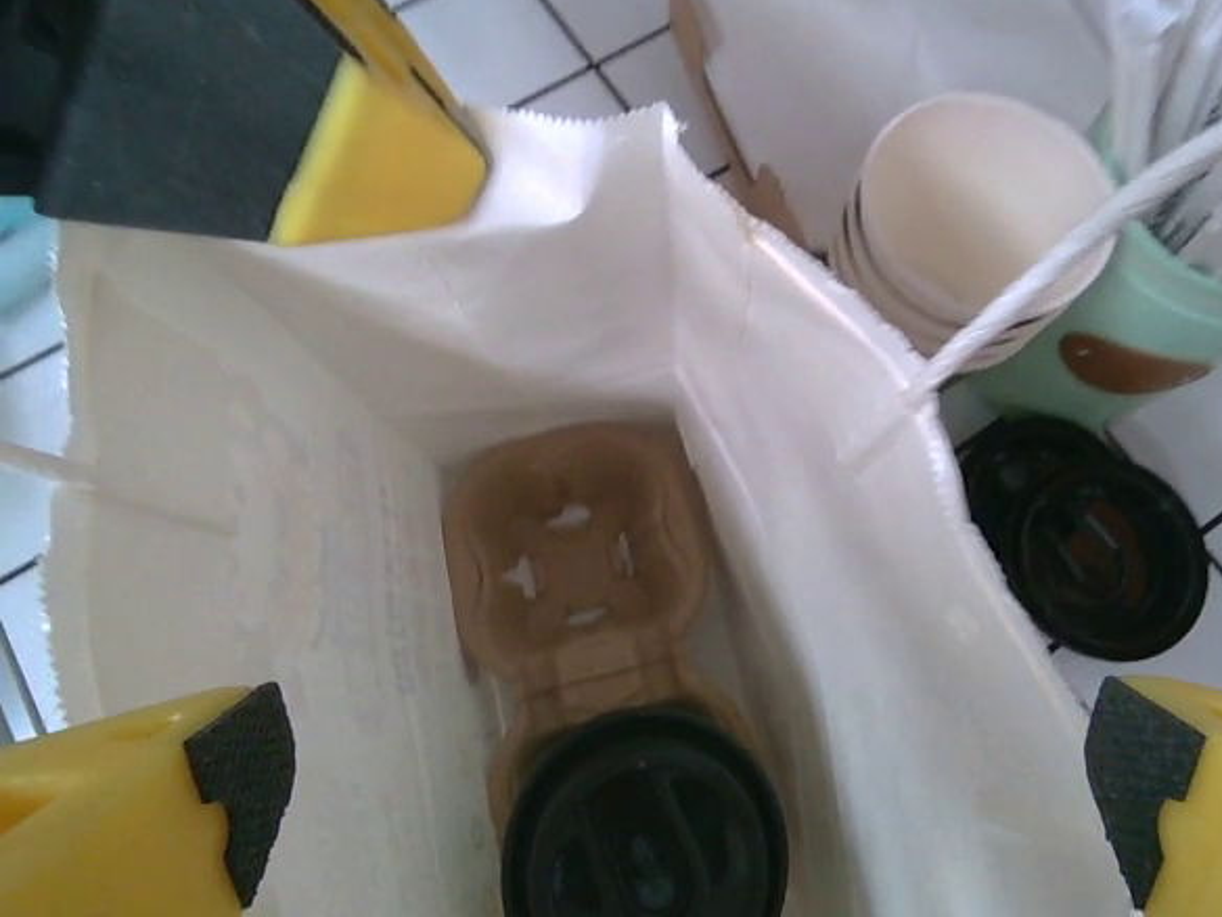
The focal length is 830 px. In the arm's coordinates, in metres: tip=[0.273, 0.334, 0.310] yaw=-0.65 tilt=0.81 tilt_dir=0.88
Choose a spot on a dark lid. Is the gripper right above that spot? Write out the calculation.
Dark lid: pixel (649, 817)
Going straight down, the gripper lands at: (660, 727)
Error right in the image ≈ -0.003 m
Error up in the image ≈ -0.025 m
Image right, in the arm's axes = (cos(yaw), sin(yaw)) = (cos(-0.65), sin(-0.65)) = (0.796, -0.605)
Image up, in the arm's axes = (-sin(yaw), cos(yaw)) = (0.605, 0.796)
Move = error right × image right + error up × image up = -0.003 × (0.796, -0.605) + (-0.025) × (0.605, 0.796) = (-0.018, -0.018) m
Target = tip + move = (0.273, 0.334) + (-0.018, -0.018) = (0.255, 0.316) m
Length of the move = √((-0.018)² + (-0.018)²) = 0.025 m
Lined up (within 0.02 m)? 0.025 ≥ 0.02, so no
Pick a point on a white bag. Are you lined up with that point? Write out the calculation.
White bag: pixel (281, 405)
Going straight down, the gripper lands at: (660, 727)
Error right in the image ≈ -0.096 m
Error up in the image ≈ 0.077 m
Image right, in the arm's axes = (cos(yaw), sin(yaw)) = (cos(-0.65), sin(-0.65)) = (0.796, -0.605)
Image up, in the arm's axes = (-sin(yaw), cos(yaw)) = (0.605, 0.796)
Move = error right × image right + error up × image up = -0.096 × (0.796, -0.605) + 0.077 × (0.605, 0.796) = (-0.030, 0.119) m
Target = tip + move = (0.273, 0.334) + (-0.030, 0.119) = (0.243, 0.453) m
Length of the move = √((-0.030)² + 0.119²) = 0.123 m
Lined up (within 0.02 m)? 0.123 ≥ 0.02, so no
